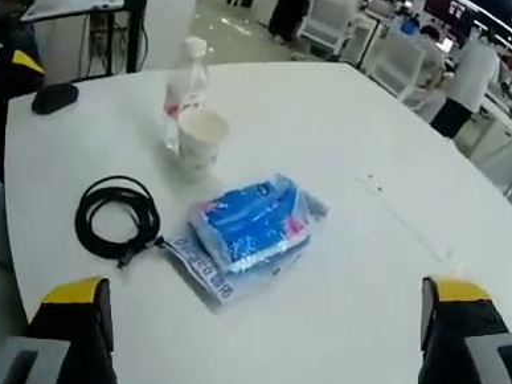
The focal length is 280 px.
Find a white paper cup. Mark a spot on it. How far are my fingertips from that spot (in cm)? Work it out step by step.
Where the fingertips would meet: pixel (287, 276), depth: about 12.8 cm
White paper cup: pixel (204, 130), depth: about 36.1 cm
Ahead = object depth - fingertip depth = 36.1 - 12.8 = 23.3 cm
Right of the fingertips: about -9.0 cm
Down from the fingertips: about -9.7 cm
Straight-line distance = sqrt(ahead^2 + right^2 + down^2) = sqrt(23.3^2 + (-9.0)^2 + (-9.7)^2) = 26.8 cm
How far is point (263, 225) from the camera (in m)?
0.33
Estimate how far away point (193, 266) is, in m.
0.28
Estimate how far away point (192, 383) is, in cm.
20.1
